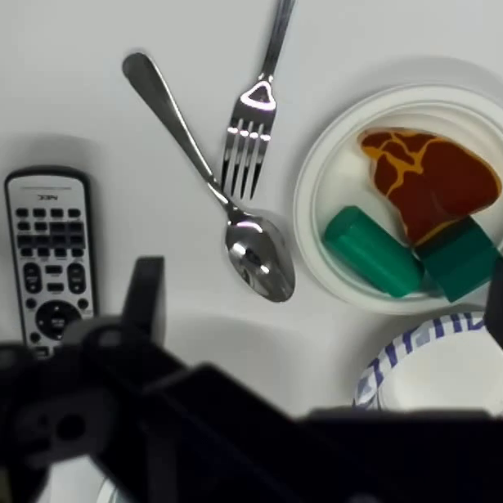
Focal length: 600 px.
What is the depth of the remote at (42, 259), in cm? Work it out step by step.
True size: about 4.9 cm
Opposite edges: (14, 263), (90, 254)
Size in the image = sqrt((90 - 14)^2 + (263 - 254)^2) = 77 px
Depth = focal length * true size / size in the image = 600 * 4.9 / 77 = 38.2 cm
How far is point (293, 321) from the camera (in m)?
0.414
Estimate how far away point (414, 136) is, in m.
0.361
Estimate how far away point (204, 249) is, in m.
0.395
